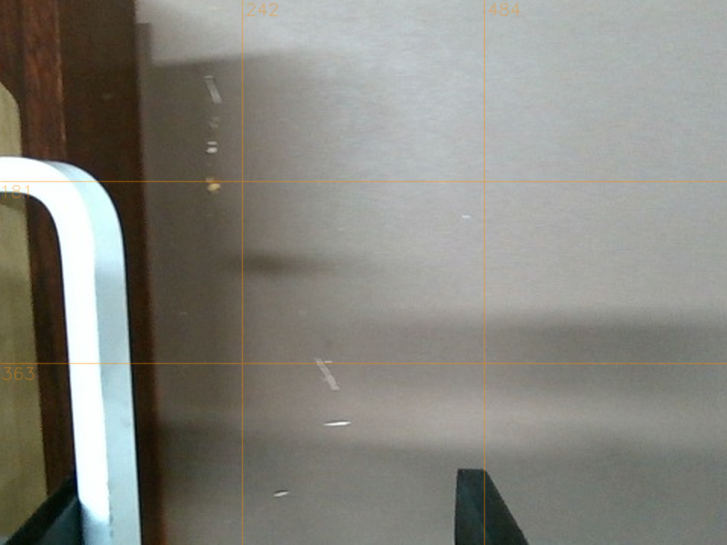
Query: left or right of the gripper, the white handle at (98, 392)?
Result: left
